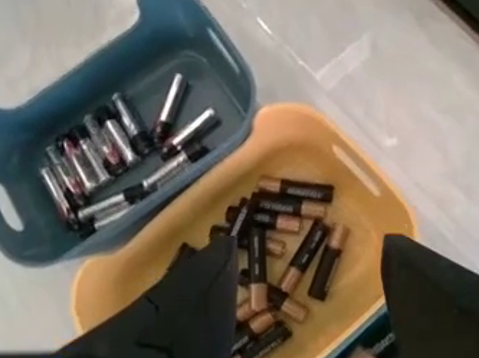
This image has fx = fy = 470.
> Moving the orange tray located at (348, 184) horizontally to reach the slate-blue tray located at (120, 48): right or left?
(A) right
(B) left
B
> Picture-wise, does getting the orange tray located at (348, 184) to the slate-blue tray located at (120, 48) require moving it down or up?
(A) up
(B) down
A
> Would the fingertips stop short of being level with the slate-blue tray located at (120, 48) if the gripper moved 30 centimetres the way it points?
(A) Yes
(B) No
B
